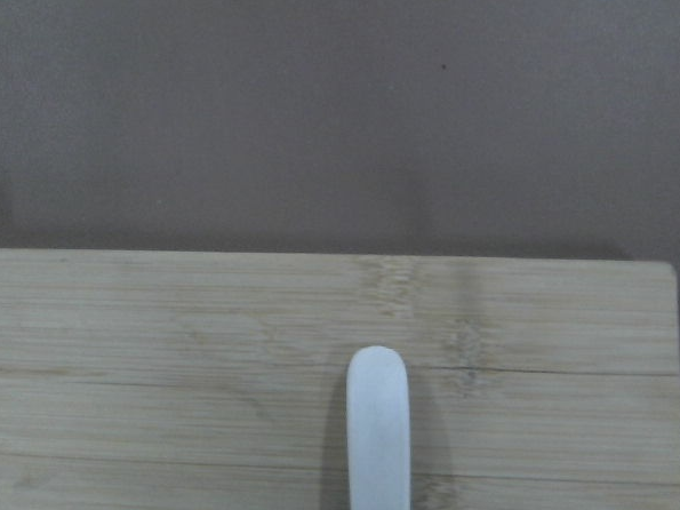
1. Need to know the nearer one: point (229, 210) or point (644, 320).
Point (644, 320).
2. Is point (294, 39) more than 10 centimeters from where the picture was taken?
Yes.
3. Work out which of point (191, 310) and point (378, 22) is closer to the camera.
Point (191, 310).
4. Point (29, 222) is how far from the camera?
~18.6 centimeters.
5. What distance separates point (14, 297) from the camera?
~16.6 centimeters.
